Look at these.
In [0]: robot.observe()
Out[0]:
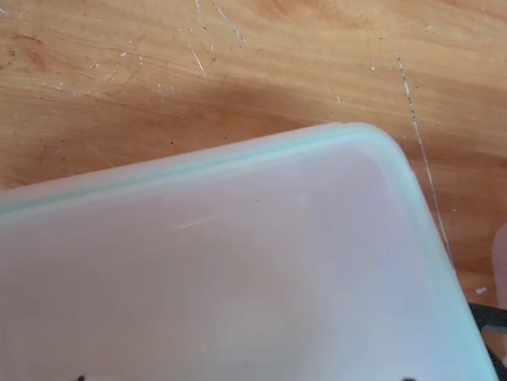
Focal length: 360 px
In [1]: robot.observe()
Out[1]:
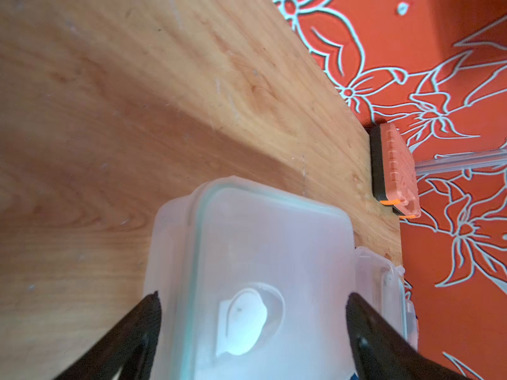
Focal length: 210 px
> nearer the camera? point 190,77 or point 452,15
Of the two, point 190,77 and point 452,15, the one nearest the camera is point 190,77.
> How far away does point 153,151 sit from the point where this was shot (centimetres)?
In camera coordinates, point 153,151 has a depth of 16.2 cm.
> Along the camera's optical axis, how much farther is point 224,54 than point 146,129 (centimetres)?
The extra depth of point 224,54 over point 146,129 is 6.6 cm.
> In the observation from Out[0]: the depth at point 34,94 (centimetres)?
Relative to the camera, point 34,94 sits at a depth of 18.8 cm.
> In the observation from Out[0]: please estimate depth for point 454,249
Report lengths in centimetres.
Point 454,249 has a depth from the camera of 25.2 cm.
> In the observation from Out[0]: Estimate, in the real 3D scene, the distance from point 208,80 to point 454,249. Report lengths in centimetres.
The segment joining point 208,80 and point 454,249 has a length of 19.5 cm.
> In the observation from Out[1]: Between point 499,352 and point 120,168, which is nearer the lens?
Of point 499,352 and point 120,168, the one nearer the lens is point 120,168.
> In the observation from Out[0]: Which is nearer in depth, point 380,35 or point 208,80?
Looking at point 380,35 and point 208,80, what sits nearer the lens is point 208,80.
